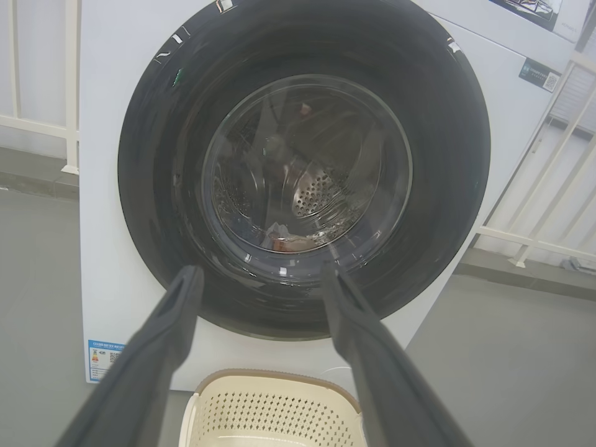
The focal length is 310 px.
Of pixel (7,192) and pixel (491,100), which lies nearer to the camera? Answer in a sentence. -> Of pixel (7,192) and pixel (491,100), the lower depth value goes to pixel (491,100).
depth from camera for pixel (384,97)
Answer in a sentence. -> Pixel (384,97) sits 0.368 m from the camera.
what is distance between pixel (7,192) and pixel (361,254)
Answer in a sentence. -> Going straight from pixel (7,192) to pixel (361,254) covers 1.270 m.
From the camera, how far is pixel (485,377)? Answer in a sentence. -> Pixel (485,377) lies at roughly 0.861 m from the camera.
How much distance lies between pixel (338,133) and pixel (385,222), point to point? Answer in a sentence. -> Taking depth into account, pixel (338,133) and pixel (385,222) are 0.158 m apart.
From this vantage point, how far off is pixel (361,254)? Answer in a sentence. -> From where the picture was taken, pixel (361,254) is about 0.490 m away.
